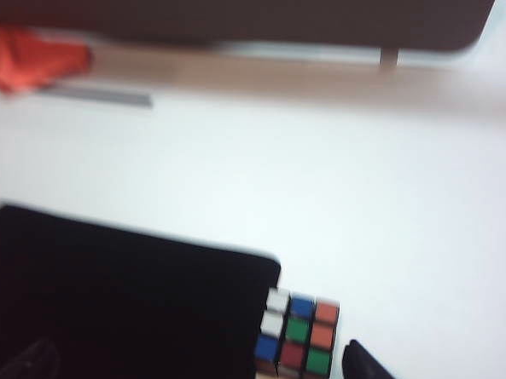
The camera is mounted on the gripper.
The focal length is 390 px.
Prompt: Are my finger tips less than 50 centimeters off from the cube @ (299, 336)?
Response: yes

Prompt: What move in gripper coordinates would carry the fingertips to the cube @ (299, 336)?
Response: 5.2 centimeters to the right; 15.4 centimeters down; 13.3 centimeters forward

